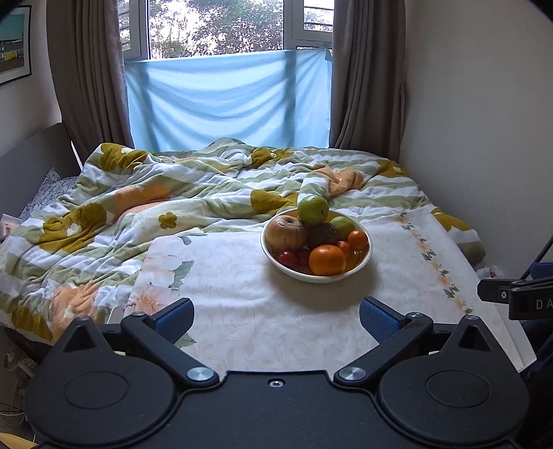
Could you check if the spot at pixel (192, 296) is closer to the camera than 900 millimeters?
Yes
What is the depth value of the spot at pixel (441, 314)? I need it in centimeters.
Approximately 34.2 centimeters
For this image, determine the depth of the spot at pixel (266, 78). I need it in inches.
Approximately 51.9 inches
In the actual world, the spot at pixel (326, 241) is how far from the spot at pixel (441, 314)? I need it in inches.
Approximately 9.1 inches
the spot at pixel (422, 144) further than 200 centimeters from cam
No
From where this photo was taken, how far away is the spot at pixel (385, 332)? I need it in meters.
Approximately 0.105 meters
